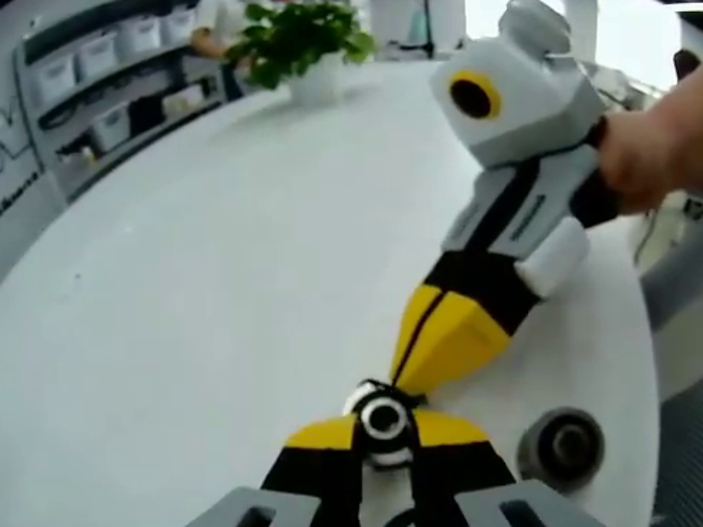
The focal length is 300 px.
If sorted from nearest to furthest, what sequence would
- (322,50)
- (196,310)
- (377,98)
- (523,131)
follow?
(523,131)
(196,310)
(322,50)
(377,98)

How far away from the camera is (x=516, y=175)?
0.13m

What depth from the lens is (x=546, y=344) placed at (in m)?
0.15

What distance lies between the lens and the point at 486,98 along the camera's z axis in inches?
4.51

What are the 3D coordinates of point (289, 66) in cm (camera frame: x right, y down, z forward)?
(-14.8, -44.6, 57.8)

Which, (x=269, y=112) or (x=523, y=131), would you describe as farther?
(x=269, y=112)

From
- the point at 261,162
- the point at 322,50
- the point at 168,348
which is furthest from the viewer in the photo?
the point at 322,50

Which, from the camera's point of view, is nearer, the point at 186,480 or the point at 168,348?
the point at 186,480

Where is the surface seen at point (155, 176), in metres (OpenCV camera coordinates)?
(-0.395, -0.175, 0.501)

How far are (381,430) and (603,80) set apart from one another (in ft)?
17.59

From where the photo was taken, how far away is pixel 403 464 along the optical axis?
0.346ft

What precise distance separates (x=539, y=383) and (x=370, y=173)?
0.879 feet

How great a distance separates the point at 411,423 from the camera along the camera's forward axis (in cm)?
10.6

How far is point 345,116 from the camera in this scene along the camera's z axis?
53.7 cm

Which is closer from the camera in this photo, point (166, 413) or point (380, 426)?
point (380, 426)

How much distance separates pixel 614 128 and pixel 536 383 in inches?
5.61

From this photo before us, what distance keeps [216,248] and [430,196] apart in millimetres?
206

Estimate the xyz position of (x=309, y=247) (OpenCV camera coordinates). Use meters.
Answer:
(-0.034, -0.013, 0.245)

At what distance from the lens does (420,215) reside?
25.6 cm

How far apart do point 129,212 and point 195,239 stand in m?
0.24

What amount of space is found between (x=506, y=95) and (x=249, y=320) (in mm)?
197

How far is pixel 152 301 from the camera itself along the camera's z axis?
0.23 m

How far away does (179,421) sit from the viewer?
5.65 inches
